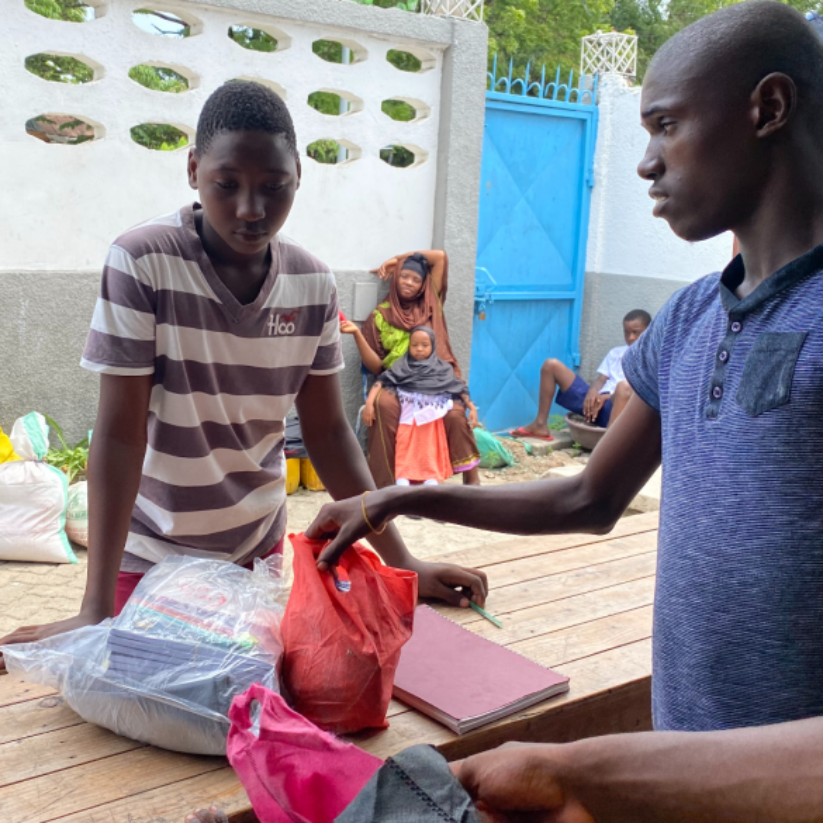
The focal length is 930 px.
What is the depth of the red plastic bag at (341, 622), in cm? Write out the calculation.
Endpoints: (355, 543), (354, 734)
True size: about 31.4 cm
Size in the image = sqrt((355 - 354)^2 + (734 - 543)^2) = 191 px
Distance = focal length * true size / size in the image = 930 * 31.4 / 191 = 152.9 cm
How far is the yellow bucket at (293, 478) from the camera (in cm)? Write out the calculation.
Endpoints: (292, 457), (292, 494)
True size: about 24.1 cm
Size in the image = 494 - 457 = 37 px
Distance = focal length * true size / size in the image = 930 * 24.1 / 37 = 605.8 cm
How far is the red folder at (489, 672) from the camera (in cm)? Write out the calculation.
Endpoints: (415, 609), (568, 689)
True size: about 32.3 cm
Size in the image = sqrt((568 - 415)^2 + (689 - 609)^2) = 173 px
Distance = focal length * true size / size in the image = 930 * 32.3 / 173 = 173.6 cm
